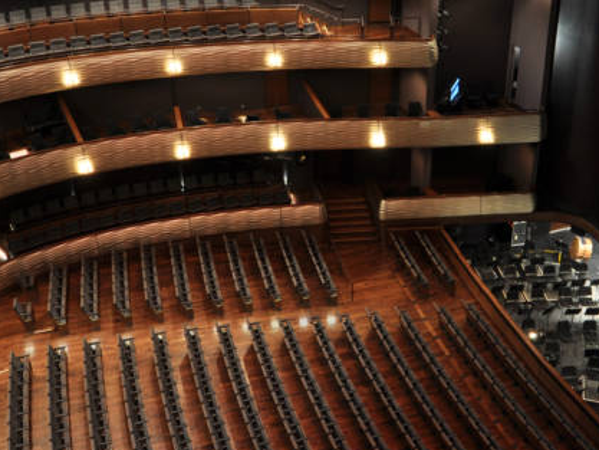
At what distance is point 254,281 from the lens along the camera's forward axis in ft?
49.5

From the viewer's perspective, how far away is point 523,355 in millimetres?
13023

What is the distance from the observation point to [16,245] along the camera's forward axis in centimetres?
1484

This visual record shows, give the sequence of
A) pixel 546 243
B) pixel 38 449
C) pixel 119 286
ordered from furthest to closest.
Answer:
pixel 546 243 → pixel 119 286 → pixel 38 449

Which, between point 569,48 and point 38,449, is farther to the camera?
point 569,48

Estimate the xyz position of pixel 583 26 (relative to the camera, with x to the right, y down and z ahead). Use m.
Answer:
(5.04, -3.51, 14.19)

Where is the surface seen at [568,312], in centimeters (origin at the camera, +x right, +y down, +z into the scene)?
(475, 153, 1464)

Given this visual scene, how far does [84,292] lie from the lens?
14.2 m

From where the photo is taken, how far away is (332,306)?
14478mm

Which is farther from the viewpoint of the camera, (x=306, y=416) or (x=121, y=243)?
(x=121, y=243)

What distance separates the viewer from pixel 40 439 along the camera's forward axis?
1147cm

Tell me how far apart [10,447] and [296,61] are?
808 cm

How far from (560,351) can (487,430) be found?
318 centimetres

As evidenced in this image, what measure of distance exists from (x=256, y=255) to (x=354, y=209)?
8.13 ft

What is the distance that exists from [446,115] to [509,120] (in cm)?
118

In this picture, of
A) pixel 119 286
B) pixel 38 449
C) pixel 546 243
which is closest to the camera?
pixel 38 449

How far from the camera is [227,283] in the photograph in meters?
14.9

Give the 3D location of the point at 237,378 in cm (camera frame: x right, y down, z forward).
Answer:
(-89, 222, 1243)

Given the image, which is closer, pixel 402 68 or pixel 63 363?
pixel 63 363

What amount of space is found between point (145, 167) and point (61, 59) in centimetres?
367

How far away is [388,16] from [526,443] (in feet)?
29.3

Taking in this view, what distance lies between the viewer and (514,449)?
37.7ft

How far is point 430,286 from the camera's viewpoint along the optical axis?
1488 cm
